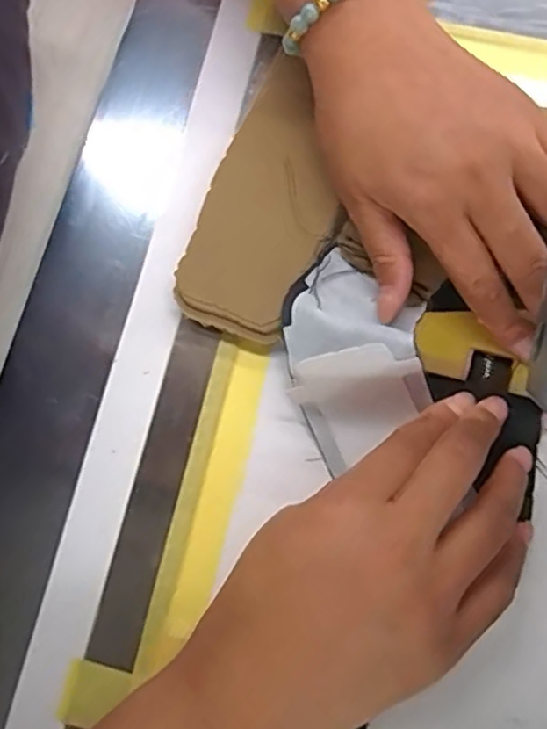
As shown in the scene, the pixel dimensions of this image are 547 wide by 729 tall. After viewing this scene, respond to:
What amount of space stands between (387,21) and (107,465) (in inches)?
8.88

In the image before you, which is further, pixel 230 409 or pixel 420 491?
pixel 230 409

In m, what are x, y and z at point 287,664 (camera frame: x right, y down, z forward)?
(0.005, 0.101, 0.222)

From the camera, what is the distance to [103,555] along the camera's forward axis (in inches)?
11.23

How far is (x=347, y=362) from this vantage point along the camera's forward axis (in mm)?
259

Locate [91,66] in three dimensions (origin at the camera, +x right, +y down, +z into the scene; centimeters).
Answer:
(-9.7, -16.0, 33.8)

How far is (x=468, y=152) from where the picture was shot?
24.5 centimetres

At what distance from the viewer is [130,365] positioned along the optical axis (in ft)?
0.985

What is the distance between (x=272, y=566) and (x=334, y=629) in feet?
0.100

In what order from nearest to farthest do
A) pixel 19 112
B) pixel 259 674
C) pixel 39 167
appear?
1. pixel 259 674
2. pixel 19 112
3. pixel 39 167

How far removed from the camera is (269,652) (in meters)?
0.225

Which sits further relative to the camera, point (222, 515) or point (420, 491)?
point (222, 515)

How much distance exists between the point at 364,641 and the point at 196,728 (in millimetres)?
63

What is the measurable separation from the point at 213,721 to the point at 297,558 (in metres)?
0.058

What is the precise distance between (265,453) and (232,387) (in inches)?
1.33

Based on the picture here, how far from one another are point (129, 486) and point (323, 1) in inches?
8.78

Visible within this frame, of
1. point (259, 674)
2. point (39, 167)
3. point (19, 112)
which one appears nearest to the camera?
point (259, 674)

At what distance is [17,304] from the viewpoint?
1.068 feet

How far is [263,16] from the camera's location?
327 mm

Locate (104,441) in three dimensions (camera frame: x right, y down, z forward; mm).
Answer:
(-76, 34, 295)

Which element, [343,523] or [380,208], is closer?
[343,523]

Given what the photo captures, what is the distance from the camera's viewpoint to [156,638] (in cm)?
28.0

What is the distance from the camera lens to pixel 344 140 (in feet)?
0.885
